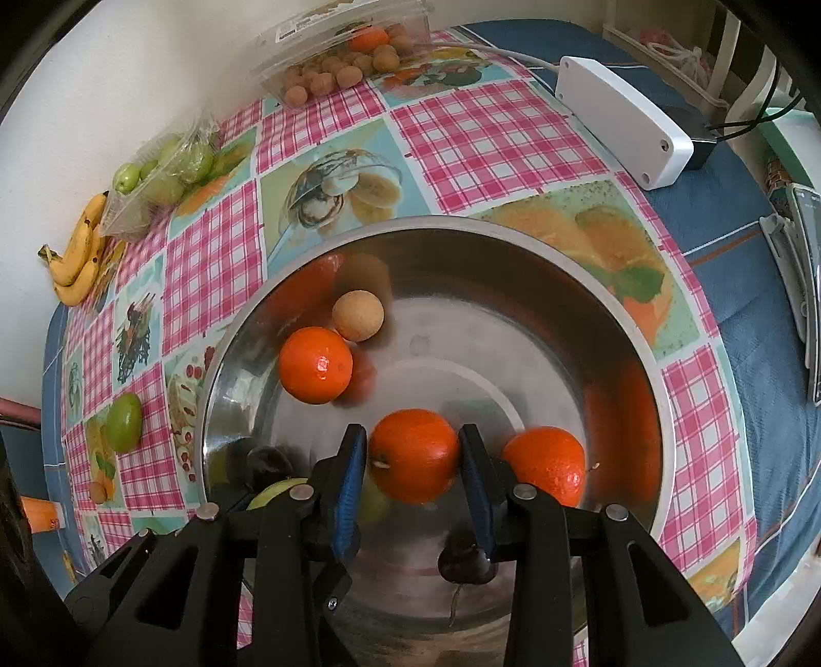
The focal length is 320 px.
Question: How far would I have to move to get from the orange at (411,448) to the steel bowl at (497,334) in a straight line (cm)? Roughly is fine. Say it as you would aloud.
Answer: Seven centimetres

Question: Do you know how wide the orange at (411,448) is (cm)? Roughly is fine. Say it as you would aloud.
Answer: Three centimetres

Question: Tell me which of the steel bowl at (497,334) and the orange at (411,448) sits nearer to the lens.
Answer: The orange

